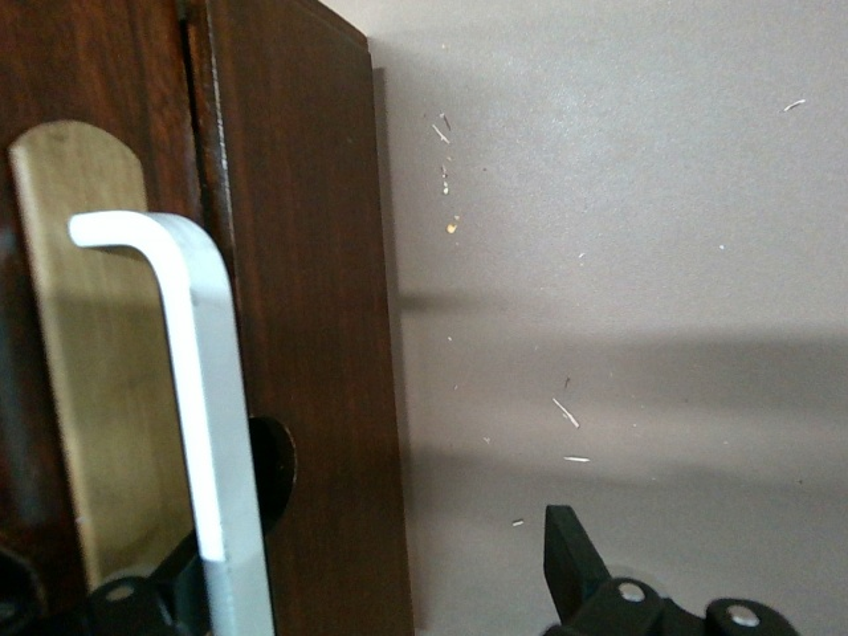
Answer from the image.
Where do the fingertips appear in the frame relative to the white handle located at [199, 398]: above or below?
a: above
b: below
b
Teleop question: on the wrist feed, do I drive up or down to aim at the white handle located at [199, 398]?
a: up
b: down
a
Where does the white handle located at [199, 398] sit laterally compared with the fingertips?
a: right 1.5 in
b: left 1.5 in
b
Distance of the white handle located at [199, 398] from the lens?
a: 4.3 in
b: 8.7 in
a
